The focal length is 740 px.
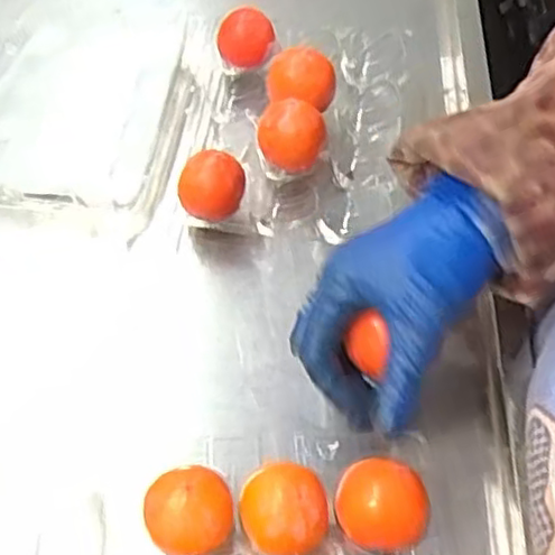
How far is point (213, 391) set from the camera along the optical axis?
438 millimetres

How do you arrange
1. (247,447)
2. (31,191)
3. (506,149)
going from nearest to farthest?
1. (506,149)
2. (247,447)
3. (31,191)

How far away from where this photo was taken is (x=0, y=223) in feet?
1.607

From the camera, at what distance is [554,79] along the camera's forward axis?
0.332 meters

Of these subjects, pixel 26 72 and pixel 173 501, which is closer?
pixel 173 501

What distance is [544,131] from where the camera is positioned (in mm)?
332

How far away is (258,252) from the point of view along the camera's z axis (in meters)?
0.497

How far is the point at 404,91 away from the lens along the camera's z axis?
541 millimetres

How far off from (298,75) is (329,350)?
224 mm

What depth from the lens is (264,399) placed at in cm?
43.9

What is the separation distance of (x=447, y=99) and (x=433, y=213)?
0.816 feet

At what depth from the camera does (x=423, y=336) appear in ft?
1.103

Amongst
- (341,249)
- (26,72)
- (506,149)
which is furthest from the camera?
(26,72)

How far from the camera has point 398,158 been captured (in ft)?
1.346

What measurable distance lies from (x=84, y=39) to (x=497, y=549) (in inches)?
18.11

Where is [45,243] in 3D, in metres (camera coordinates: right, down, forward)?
(-0.158, -0.023, 0.489)

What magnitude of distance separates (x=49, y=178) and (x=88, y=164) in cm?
3.1

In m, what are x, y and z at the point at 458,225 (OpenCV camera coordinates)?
(0.082, -0.024, 0.346)

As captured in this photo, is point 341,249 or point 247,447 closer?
point 341,249

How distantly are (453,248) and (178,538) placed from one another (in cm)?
18.9

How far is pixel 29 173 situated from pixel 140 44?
0.149 meters

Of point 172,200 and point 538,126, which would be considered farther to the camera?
point 172,200

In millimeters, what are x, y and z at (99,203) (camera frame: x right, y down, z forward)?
(-126, -52, 511)
